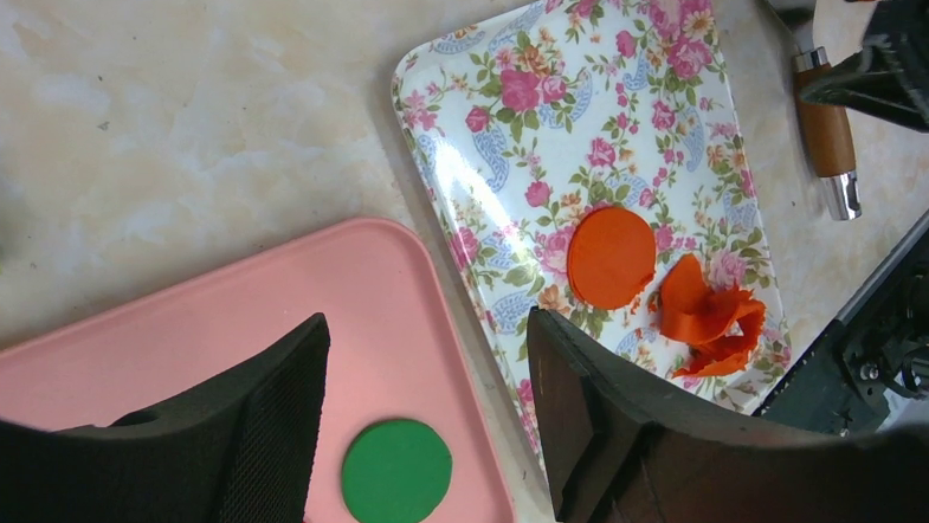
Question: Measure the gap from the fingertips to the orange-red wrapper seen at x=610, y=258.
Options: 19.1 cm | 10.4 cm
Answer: 19.1 cm

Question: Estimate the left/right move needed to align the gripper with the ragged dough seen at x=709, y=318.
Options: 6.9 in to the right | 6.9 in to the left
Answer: 6.9 in to the right

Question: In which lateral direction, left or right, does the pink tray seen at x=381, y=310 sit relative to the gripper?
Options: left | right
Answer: left

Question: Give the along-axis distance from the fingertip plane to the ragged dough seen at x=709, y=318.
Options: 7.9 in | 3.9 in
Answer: 3.9 in

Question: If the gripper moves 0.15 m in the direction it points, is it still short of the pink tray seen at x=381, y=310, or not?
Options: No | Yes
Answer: No

